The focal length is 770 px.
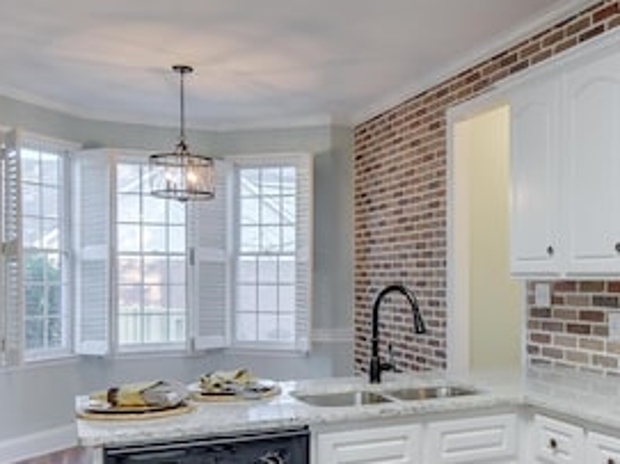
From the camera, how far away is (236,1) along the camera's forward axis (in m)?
3.71

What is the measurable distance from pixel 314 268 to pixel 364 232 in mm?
574

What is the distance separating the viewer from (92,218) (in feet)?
20.7

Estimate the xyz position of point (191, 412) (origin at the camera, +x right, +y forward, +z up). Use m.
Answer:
(-0.37, 2.60, -0.59)

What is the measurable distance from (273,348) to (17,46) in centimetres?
290

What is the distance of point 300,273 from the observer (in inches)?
245

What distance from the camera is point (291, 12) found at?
151 inches

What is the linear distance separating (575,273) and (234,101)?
3511 mm

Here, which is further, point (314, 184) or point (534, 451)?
point (314, 184)

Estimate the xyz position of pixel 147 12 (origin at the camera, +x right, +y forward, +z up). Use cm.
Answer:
(-74, 395, 103)

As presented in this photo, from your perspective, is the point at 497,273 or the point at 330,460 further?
the point at 497,273

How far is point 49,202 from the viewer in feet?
20.2

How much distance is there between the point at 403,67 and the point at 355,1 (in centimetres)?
109

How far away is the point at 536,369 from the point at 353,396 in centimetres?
102

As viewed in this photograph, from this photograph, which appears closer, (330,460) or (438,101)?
(330,460)

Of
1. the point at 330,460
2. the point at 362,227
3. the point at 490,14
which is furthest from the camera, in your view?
the point at 362,227

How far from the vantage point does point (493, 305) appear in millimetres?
4499

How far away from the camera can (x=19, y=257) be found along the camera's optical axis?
5.74 metres

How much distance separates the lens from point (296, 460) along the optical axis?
8.20ft

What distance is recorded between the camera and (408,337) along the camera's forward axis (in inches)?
198

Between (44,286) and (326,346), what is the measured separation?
2093 millimetres

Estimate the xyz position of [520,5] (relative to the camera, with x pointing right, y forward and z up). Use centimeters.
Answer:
(97, 350, 104)

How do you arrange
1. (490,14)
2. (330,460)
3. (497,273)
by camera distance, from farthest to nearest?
1. (497,273)
2. (490,14)
3. (330,460)
